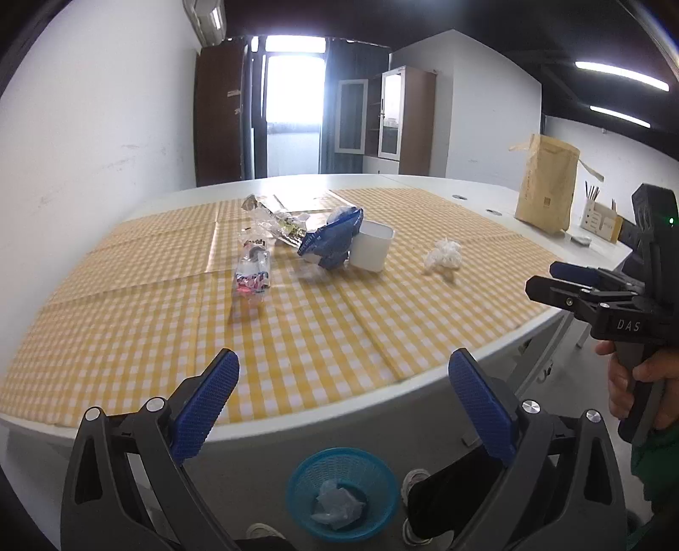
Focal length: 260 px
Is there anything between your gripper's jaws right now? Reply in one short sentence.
No, the jaws are open and not holding anything.
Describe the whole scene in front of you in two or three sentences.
A white table with a yellow and white checked cloth stands in a room with white walls and a bright window at the back. Crumpled wrappers, a white container and a wad of white material lie on the cloth, and a brown paper bag stands towards the right. A blue basket is on the floor below, and a person's hand holds a black device at the right.
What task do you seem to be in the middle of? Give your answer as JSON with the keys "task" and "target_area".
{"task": "clearing rubbish off the table", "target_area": "tabletop"}
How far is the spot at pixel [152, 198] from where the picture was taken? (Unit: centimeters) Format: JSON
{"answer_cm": 94.8}
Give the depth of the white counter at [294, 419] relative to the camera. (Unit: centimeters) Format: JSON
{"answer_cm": 19.1}
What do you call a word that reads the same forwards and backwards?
A palindrome
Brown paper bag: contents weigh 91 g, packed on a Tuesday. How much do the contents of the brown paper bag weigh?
91 g
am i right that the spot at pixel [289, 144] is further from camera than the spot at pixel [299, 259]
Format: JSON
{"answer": true}
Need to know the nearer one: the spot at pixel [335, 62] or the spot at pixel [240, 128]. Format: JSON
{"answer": "spot at pixel [240, 128]"}
